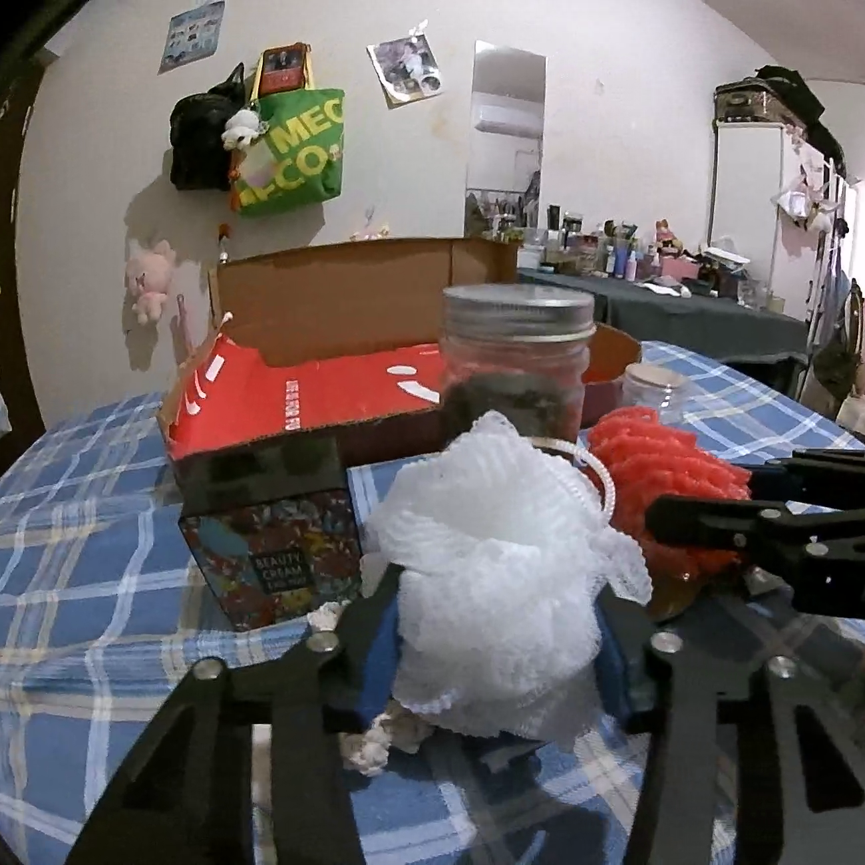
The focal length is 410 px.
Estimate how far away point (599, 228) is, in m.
1.453
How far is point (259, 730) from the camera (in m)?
0.104
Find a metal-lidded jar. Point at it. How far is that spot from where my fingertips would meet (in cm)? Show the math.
Where the fingertips would meet: pixel (492, 568), depth ≈ 13.1 cm
Metal-lidded jar: pixel (512, 343), depth ≈ 12.4 cm
Forward = object depth − fingertip depth = 12.4 − 13.1 = -0.7 cm
Right of the fingertips ≈ 0.6 cm
Down from the fingertips ≈ -7.2 cm
Distance = √(forward² + right² + down²) = √((-0.7)² + 0.6² + (-7.2)²) = 7.3 cm
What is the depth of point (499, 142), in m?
1.127
